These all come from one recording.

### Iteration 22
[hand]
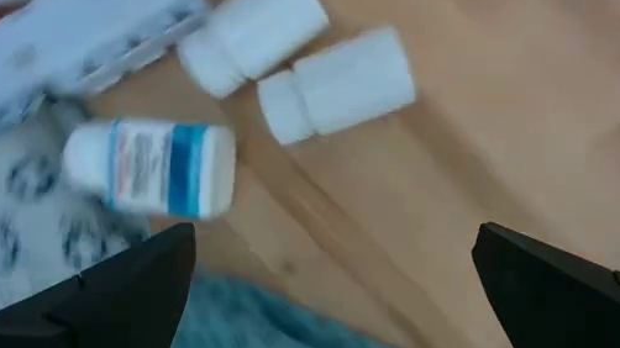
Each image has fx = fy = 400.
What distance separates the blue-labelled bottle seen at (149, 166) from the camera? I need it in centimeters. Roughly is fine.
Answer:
Its depth is about 20 cm.
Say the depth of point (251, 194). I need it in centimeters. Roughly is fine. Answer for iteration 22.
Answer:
I'd say 23 cm.

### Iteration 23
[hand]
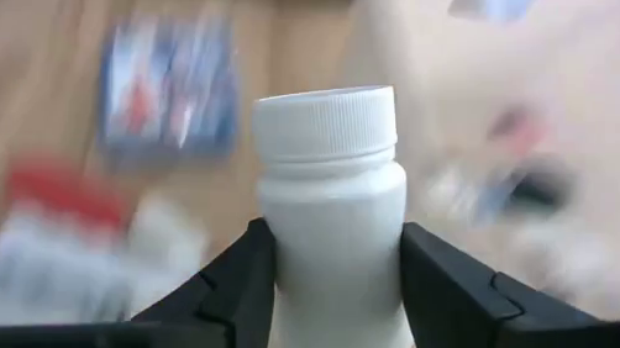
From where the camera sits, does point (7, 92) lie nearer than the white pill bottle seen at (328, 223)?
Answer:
no
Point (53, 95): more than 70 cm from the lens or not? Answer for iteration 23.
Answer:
no
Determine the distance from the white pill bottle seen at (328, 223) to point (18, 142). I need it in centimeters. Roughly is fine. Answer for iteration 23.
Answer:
Best guess: 41 cm.
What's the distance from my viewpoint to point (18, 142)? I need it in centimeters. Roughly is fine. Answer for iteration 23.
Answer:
Maybe 38 cm.
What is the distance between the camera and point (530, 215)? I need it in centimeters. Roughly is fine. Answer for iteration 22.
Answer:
Roughly 21 cm from the viewpoint.
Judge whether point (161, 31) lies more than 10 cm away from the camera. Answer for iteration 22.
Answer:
yes
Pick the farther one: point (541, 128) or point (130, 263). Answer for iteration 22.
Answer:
The more distant is point (541, 128).
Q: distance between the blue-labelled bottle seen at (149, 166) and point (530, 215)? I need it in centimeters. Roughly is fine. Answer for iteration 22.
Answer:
I'd say 20 cm.
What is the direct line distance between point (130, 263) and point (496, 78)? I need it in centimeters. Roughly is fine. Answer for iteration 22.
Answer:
They're about 20 cm apart.
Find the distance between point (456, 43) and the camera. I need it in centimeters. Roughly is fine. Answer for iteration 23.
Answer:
About 49 cm.
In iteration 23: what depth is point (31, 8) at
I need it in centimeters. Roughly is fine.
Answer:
About 47 cm.
